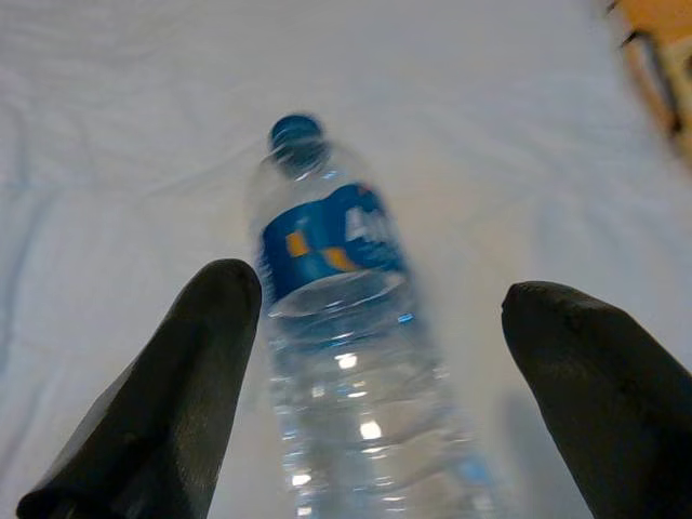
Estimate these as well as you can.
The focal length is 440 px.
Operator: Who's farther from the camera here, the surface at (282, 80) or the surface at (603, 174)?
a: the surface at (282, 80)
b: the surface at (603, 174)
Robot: a: the surface at (282, 80)
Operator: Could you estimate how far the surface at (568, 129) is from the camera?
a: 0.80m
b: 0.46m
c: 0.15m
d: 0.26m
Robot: d: 0.26m
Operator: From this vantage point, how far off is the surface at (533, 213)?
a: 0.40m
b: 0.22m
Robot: b: 0.22m
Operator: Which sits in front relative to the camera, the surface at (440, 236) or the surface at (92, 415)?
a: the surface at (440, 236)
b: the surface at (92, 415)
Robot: b: the surface at (92, 415)
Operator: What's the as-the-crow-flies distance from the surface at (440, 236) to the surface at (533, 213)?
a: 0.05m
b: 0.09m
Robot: a: 0.05m
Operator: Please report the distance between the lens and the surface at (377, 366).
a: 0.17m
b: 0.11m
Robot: a: 0.17m
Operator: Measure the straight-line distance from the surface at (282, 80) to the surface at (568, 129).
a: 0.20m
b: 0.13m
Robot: a: 0.20m
